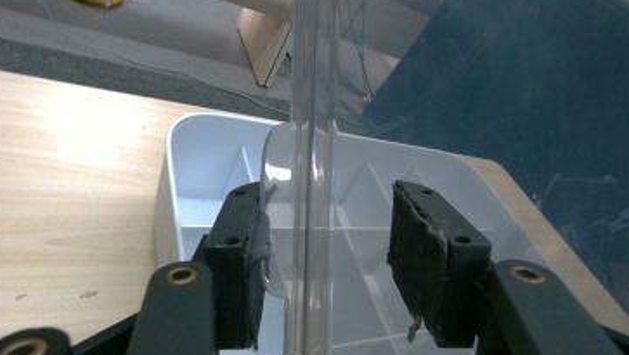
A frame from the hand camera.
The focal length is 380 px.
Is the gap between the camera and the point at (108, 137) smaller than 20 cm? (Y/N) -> N.
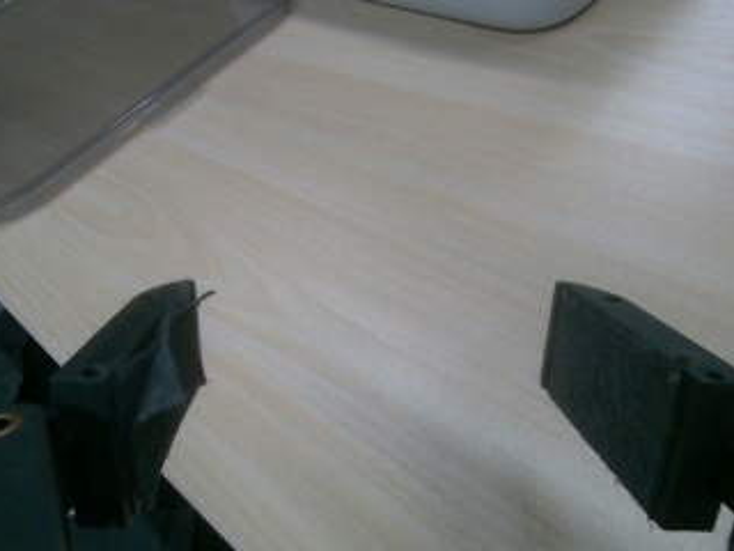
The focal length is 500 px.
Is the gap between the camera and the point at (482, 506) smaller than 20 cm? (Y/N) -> Y.
